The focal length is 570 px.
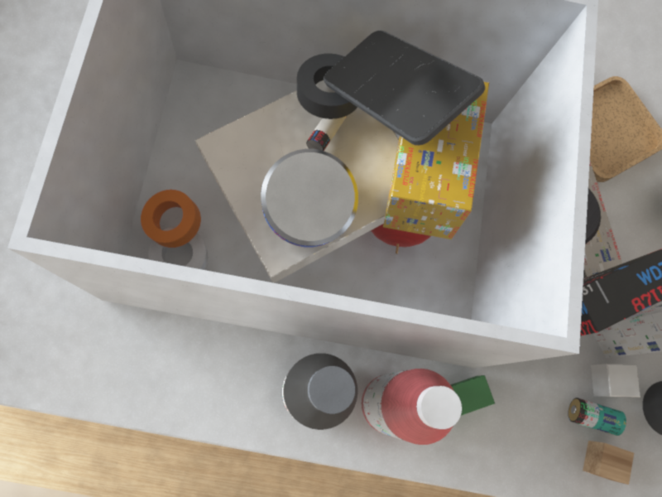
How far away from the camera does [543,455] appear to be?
1.970ft

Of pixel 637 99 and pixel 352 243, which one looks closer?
pixel 352 243

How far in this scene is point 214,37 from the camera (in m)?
0.61

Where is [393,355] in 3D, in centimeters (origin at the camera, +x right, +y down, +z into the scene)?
(6.7, 11.4, 61.1)

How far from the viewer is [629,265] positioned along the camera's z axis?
468mm

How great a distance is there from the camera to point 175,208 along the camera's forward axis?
2.053ft

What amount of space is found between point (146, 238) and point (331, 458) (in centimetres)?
30.1

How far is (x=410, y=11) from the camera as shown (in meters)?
0.52

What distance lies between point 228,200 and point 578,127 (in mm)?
308

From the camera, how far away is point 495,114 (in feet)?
2.19

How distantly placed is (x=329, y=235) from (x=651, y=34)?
1.831ft

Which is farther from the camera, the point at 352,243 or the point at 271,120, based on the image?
the point at 352,243

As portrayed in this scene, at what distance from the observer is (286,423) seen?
0.58 metres

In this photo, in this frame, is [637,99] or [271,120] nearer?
[271,120]

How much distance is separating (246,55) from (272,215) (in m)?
0.24

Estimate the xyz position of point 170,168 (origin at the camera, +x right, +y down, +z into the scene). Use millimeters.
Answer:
(-179, -89, 636)

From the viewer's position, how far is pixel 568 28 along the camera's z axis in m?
0.51

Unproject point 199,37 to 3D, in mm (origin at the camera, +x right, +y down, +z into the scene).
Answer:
(-143, -228, 620)

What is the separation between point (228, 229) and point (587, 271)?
388 mm

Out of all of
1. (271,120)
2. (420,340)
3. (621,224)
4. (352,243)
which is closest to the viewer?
(420,340)

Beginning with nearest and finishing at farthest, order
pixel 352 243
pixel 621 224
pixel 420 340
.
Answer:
pixel 420 340 < pixel 352 243 < pixel 621 224

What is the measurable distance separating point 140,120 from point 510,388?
478 millimetres

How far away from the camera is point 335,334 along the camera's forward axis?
1.758 feet
